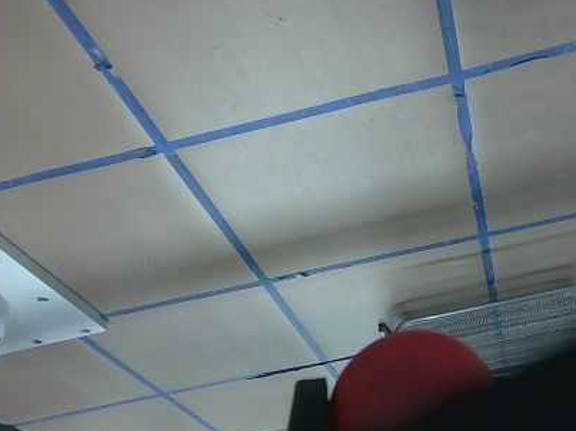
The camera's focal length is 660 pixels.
Need the camera-distance difference: the spot at pixel 546,170 minus the spot at pixel 385,17. I need it in millimetres.
With the spot at pixel 385,17 set to zero depth, the spot at pixel 546,170 sits at 146 millimeters.
how far away is the spot at pixel 433,219 from the camera in this shot
I need it in millimetres.
In this image, the depth of the spot at pixel 433,219 is roughly 645 millimeters.
The spot at pixel 240,277 — depth? I need it in millimetres.
Relative to the camera, the spot at pixel 240,277 sits at a depth of 722 millimeters.
Depth order question: does the spot at pixel 393,130 come after the spot at pixel 565,310 going away from the camera?
nope
Depth of the spot at pixel 102,127 from the viewer? I need it in millimetres.
Looking through the camera, the spot at pixel 102,127 is about 524 millimeters away.
Not the pixel distance, the real one: how far is the spot at pixel 546,170 from the spot at pixel 385,17? I need it in millimetres.
Straight-line distance, the spot at pixel 546,170 to the spot at pixel 385,17: 244 millimeters.
